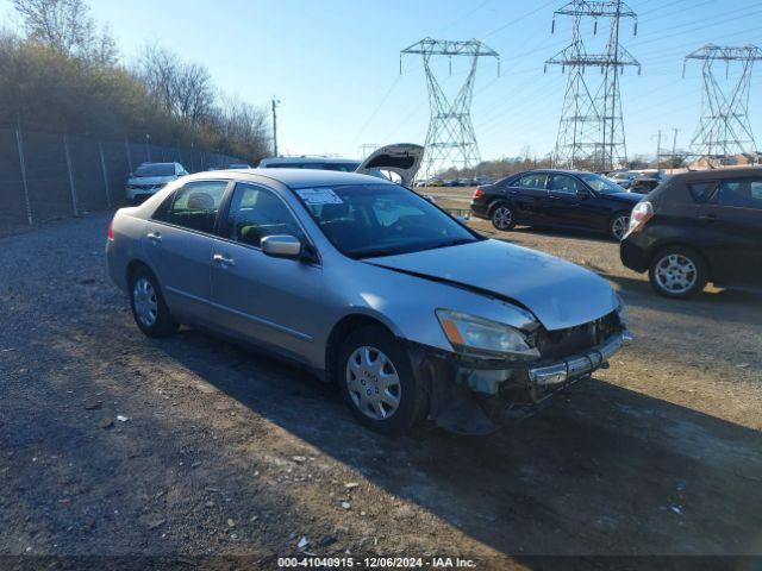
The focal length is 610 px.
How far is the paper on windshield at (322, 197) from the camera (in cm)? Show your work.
Edge pixels: (296, 190), (343, 202)
True size ≈ 36.8 cm
Size in pixels = √((343 - 296)² + (202 - 190)²) = 49 px
Depth = focal length · true size / size in pixels = 610 · 36.8 / 49 = 458.1 cm
